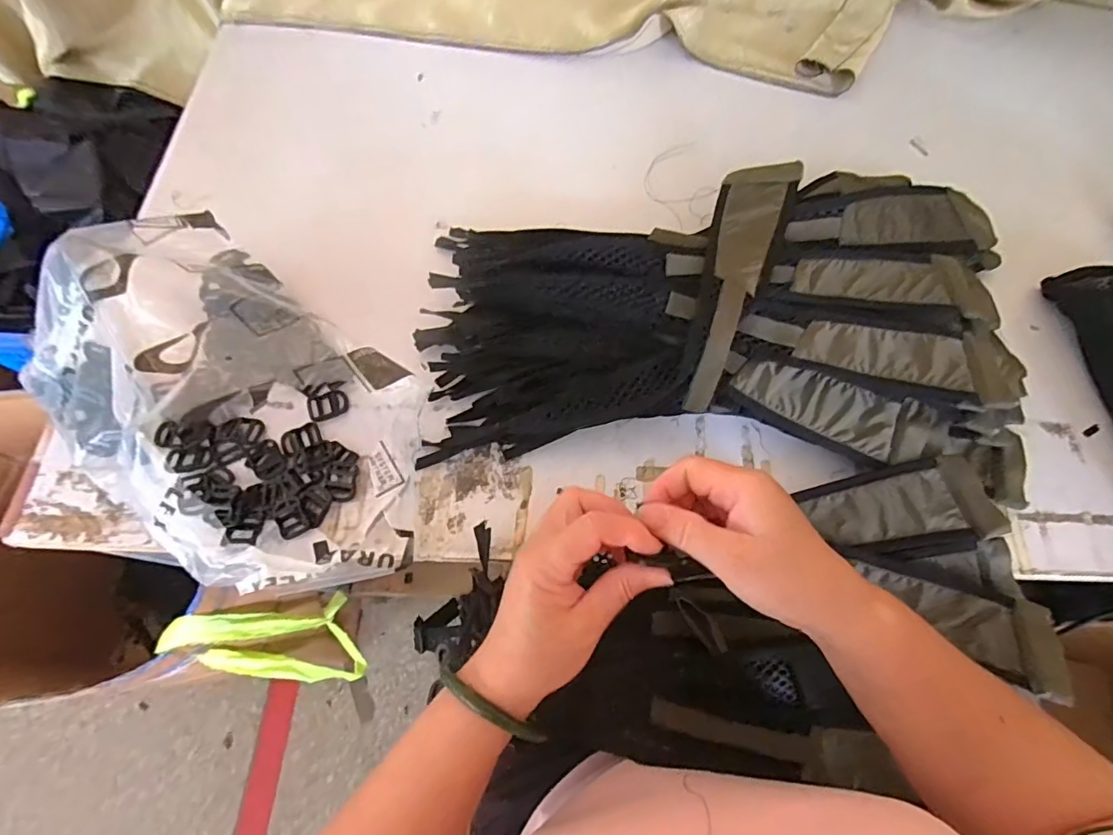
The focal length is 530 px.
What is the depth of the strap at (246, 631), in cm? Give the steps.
Edges: (155, 653), (340, 626)
Physical span ≈ 30.1 cm
Span in pixels = √((340 − 155)² + (653 − 626)²) = 187 px
Depth = focal length × physical span ÷ span in pixels = 530 × 30.1 ÷ 187 = 85.3 cm
